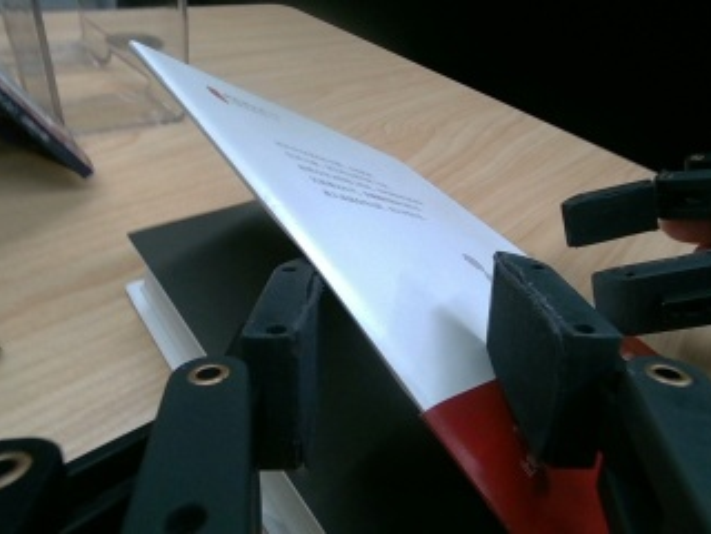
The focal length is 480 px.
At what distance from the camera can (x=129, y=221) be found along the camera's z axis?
0.785ft

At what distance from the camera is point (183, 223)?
0.235 metres

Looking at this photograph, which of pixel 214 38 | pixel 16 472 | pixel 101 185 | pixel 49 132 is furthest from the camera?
pixel 214 38

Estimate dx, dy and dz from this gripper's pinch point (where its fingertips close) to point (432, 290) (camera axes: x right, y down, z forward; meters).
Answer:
(0.012, -0.001, 0.029)

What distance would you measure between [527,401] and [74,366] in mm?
158

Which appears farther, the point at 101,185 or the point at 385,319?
the point at 101,185

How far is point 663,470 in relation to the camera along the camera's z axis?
5.5 centimetres

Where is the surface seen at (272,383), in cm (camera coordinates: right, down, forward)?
(-1.3, 1.8, 7.4)

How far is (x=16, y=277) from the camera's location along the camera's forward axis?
199 mm

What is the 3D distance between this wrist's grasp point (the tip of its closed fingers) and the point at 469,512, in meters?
0.083

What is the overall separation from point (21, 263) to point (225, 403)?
0.189 m

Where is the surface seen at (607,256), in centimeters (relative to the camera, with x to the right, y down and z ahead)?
(15.9, -0.6, 30.1)

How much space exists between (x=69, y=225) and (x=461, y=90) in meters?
0.401

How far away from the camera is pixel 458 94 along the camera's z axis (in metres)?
0.489

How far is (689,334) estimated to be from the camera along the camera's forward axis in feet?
0.842

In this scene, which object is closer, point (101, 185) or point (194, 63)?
point (101, 185)

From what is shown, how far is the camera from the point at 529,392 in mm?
85

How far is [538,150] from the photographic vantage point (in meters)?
0.417

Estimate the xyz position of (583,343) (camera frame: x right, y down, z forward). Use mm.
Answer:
(34, 11, 71)

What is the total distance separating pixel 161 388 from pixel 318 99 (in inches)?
11.79

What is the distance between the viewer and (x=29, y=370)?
0.169m

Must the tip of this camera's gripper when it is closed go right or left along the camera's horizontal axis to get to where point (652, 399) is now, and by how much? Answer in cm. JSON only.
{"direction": "right", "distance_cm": 2.8}

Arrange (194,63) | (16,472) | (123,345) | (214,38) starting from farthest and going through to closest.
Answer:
(214,38) > (194,63) > (123,345) > (16,472)

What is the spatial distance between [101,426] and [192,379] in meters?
0.114

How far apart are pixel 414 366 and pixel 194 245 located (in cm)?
15.9

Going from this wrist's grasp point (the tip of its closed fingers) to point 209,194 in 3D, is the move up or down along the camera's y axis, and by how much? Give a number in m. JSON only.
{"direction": "up", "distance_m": 0.048}

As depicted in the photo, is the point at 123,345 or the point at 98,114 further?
the point at 98,114
